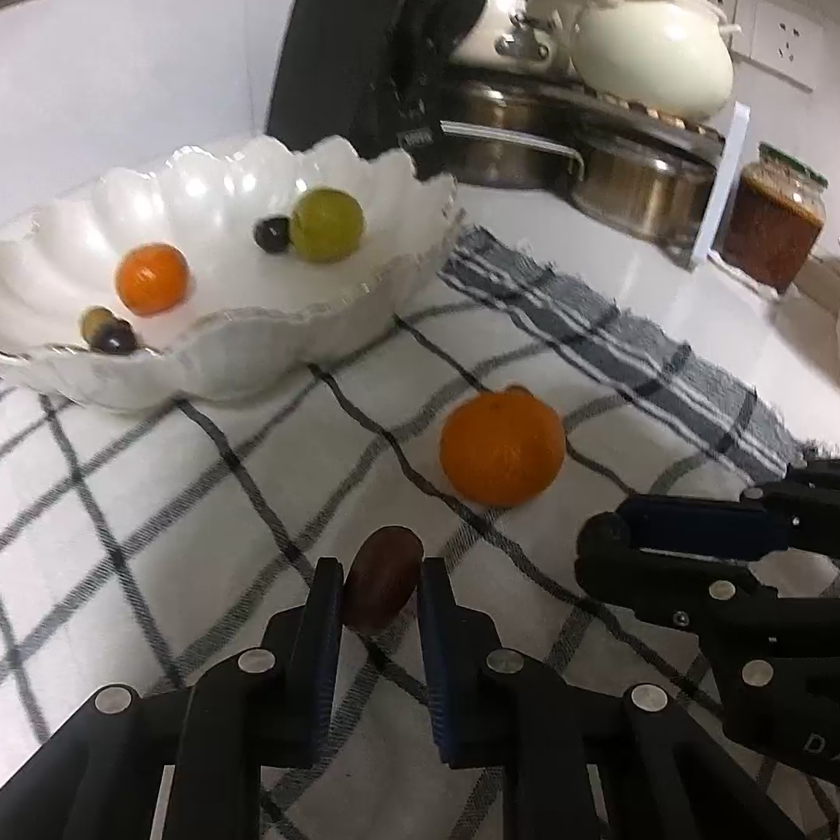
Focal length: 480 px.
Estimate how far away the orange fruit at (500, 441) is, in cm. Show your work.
Actual size: about 4.2 cm
Opposite edges: (477, 396), (529, 499)
Apparent size = sqrt((529 - 477)^2 + (499 - 396)^2) = 115 px
Depth = focal length * actual size / apparent size = 480 * 4.2 / 115 = 17.5 cm
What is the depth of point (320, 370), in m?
0.228
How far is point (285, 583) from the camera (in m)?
0.156
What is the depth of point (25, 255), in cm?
22.4
